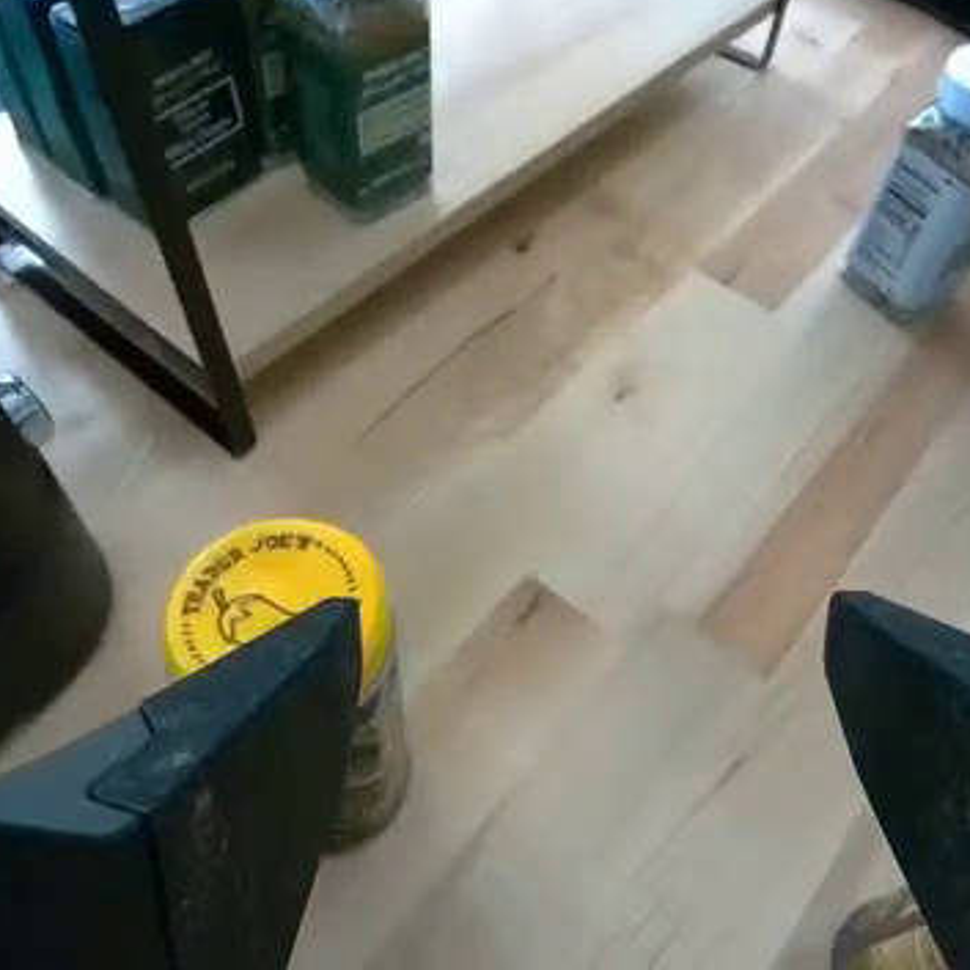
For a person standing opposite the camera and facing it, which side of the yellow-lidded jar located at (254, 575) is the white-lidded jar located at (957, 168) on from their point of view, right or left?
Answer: left
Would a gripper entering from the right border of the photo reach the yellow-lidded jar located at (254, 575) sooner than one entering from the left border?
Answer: no
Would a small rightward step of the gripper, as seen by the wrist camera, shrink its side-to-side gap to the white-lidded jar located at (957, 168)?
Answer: yes
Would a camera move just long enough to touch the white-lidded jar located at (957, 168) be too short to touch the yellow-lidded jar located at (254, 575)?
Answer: no
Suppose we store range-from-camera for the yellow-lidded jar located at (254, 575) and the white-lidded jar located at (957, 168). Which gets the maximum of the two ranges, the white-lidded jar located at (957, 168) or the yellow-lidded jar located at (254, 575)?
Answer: the white-lidded jar
